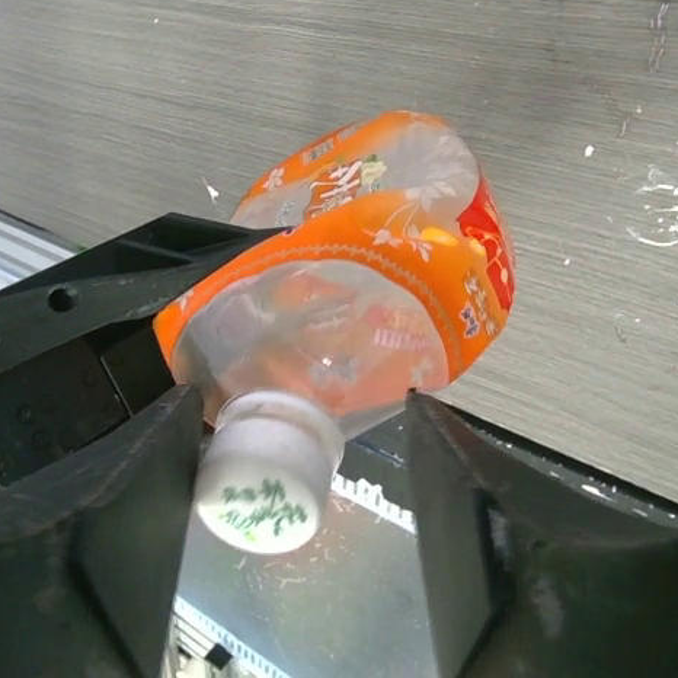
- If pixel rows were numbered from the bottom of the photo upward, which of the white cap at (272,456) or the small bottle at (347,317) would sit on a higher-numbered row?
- the small bottle
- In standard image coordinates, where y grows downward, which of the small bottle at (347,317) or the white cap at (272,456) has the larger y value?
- the white cap
